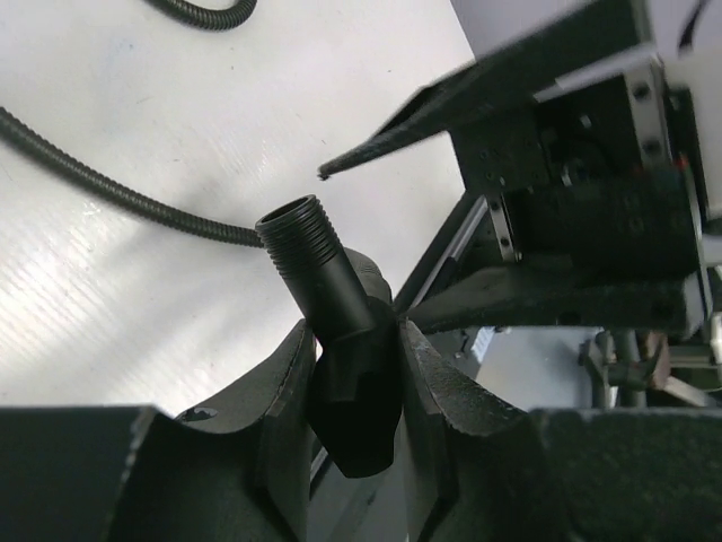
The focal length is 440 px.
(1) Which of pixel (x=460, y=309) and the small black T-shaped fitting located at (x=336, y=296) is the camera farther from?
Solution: Pixel (x=460, y=309)
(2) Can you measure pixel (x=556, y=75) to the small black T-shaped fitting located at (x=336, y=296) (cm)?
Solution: 11.2 cm
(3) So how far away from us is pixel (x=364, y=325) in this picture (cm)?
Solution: 13.3 cm
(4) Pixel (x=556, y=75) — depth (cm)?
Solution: 15.6 cm
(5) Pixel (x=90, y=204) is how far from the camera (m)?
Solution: 0.268 m
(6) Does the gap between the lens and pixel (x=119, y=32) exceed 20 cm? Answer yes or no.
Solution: Yes
